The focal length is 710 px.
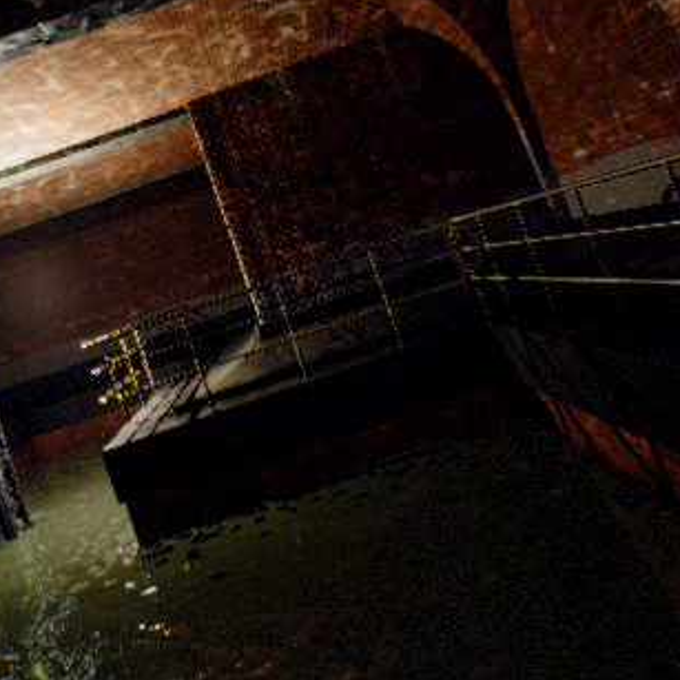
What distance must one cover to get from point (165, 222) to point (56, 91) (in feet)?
38.4

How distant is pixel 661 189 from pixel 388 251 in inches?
154

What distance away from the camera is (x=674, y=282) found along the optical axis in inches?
189

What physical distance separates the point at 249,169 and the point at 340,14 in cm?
272

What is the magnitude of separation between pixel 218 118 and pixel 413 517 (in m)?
6.42

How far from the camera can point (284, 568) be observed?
9.28m

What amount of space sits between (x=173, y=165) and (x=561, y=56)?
355 inches

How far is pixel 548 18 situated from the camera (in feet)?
30.9

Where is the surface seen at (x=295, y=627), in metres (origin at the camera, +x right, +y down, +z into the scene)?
(-0.64, 3.41, 9.37)

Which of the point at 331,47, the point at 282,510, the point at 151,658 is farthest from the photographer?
the point at 151,658

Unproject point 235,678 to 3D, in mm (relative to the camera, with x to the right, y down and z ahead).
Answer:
(-1368, 4036, 9354)

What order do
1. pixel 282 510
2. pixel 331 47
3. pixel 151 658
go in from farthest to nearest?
pixel 151 658 > pixel 331 47 > pixel 282 510

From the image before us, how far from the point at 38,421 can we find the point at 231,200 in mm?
10793

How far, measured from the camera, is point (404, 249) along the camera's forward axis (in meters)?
11.3

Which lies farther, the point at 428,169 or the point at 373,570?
the point at 428,169

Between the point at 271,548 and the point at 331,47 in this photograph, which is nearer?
the point at 271,548

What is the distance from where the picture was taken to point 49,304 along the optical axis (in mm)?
20429

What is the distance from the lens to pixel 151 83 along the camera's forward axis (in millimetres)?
9764

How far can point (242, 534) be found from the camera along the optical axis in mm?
9190

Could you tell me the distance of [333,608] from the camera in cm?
939

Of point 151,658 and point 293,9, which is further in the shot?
point 151,658

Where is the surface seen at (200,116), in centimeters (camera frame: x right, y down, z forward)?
(-225, -360, 1076)

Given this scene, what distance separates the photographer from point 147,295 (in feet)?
68.0
